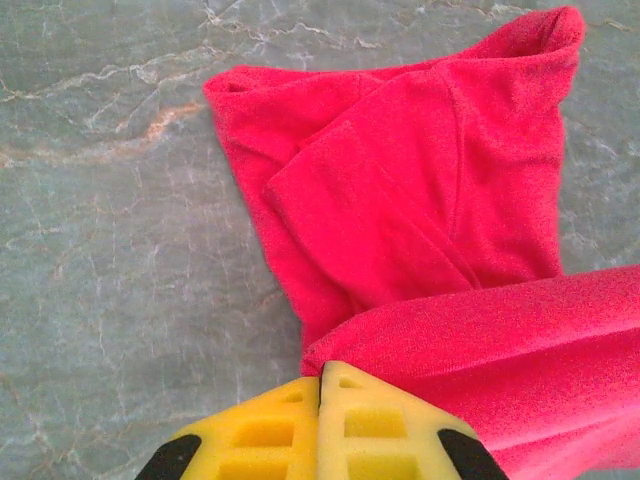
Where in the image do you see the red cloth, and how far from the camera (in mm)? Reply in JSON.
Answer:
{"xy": [420, 199], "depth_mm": 212}

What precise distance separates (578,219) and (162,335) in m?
0.263

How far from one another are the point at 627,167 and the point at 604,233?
1.95 inches

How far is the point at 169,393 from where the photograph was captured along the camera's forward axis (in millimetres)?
198

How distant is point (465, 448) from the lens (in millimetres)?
59

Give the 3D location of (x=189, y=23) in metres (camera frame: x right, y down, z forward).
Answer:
(-0.066, -0.115, 0.206)

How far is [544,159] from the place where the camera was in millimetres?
221

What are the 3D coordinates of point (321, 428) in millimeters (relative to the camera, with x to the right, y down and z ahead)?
(1, 31, 65)

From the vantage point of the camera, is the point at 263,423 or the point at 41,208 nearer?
the point at 263,423

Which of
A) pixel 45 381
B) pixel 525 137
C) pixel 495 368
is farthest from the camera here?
pixel 525 137

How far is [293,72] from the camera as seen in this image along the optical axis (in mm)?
213

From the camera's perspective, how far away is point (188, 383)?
0.200m

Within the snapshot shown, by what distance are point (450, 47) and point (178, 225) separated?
19.2 centimetres

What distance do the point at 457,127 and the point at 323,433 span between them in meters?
0.188

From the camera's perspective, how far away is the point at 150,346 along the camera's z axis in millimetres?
197

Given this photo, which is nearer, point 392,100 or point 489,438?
point 489,438

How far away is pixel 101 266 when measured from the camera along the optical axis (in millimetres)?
193

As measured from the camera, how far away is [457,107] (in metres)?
0.208
